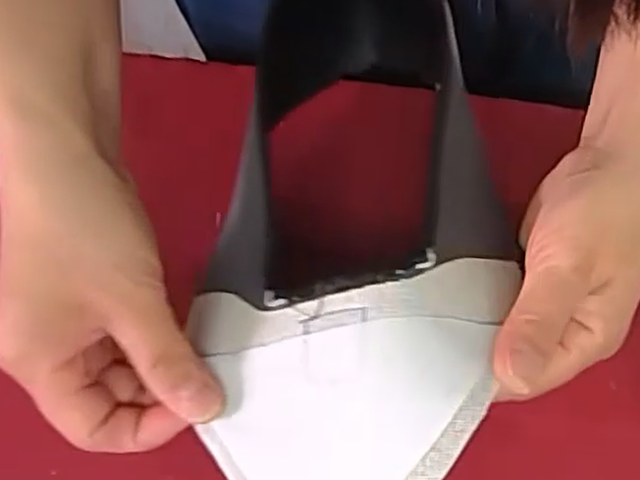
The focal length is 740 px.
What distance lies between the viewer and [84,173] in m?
0.290

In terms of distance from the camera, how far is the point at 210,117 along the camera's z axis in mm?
412

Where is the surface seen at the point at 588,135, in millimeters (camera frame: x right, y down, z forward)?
(112, -43, 296)

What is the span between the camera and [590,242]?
0.255 meters

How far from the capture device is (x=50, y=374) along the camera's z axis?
28.4cm

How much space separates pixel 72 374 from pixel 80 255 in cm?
4.4

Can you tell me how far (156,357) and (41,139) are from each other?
0.279 feet

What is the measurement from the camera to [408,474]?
0.233 metres

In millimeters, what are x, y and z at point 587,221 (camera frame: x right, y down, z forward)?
(98, -7, 257)

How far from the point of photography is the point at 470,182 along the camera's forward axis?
31.5cm

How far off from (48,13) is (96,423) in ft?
0.493

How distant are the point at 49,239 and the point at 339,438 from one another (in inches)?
4.80

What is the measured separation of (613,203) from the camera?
0.846ft

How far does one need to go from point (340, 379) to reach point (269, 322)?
4.2cm

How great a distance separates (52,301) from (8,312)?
0.061 ft

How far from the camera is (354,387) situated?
257 millimetres

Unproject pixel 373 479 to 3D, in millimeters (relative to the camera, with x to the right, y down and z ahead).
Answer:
(18, 79, 238)

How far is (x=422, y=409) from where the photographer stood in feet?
0.786
